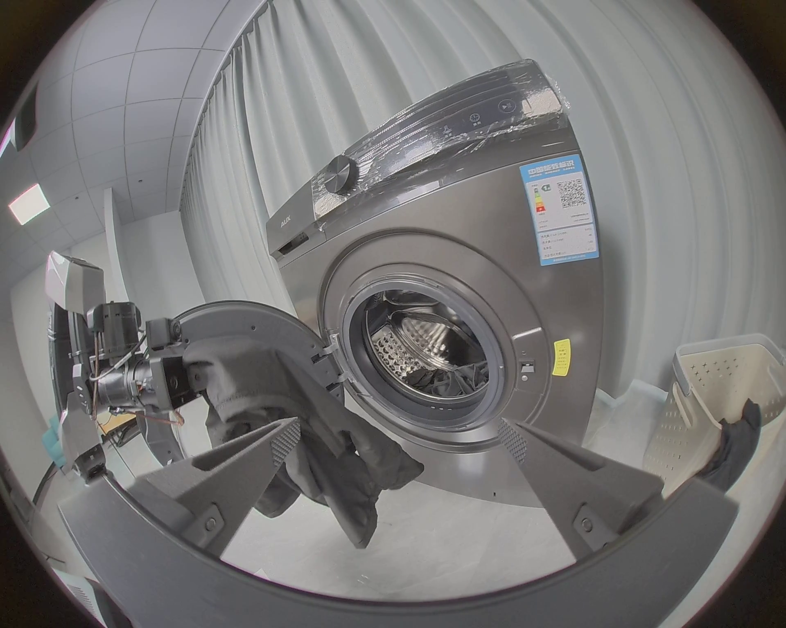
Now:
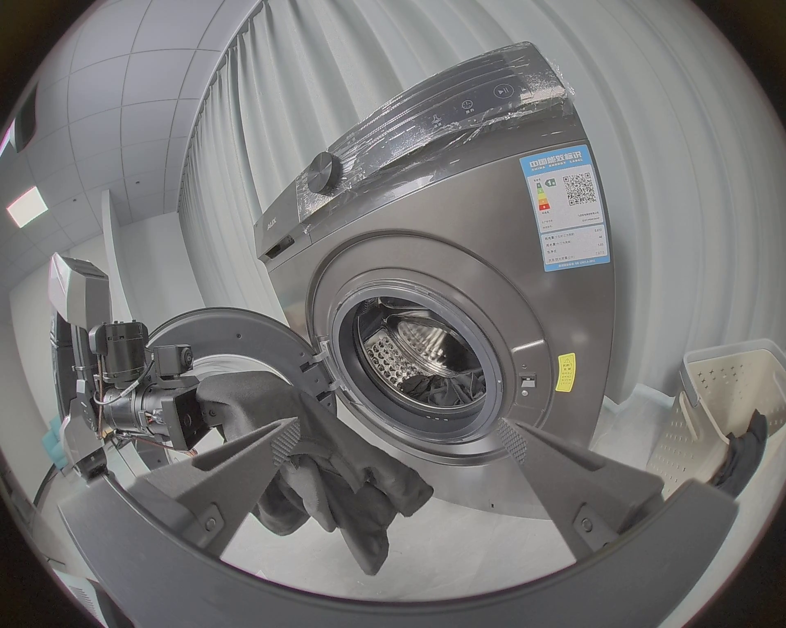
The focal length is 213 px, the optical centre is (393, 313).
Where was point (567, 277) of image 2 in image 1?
[562, 271]
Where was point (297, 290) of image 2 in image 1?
[309, 285]
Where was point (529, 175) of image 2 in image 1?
[527, 181]
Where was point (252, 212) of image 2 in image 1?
[257, 211]
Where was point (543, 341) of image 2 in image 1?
[540, 329]
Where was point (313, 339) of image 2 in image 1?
[323, 332]
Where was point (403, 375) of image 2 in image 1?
[407, 370]
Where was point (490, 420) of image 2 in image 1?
[492, 406]
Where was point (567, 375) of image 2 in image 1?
[563, 360]
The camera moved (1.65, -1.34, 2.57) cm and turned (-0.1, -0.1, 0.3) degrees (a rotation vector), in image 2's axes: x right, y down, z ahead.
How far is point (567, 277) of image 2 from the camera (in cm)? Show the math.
Match in image 1: (562, 271)
Lens distortion: too large to triangulate
Depth by eye ≈ 16.9 cm
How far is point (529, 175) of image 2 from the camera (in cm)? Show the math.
Match in image 1: (527, 181)
Lens distortion: too large to triangulate
Depth by eye ≈ 15.2 cm
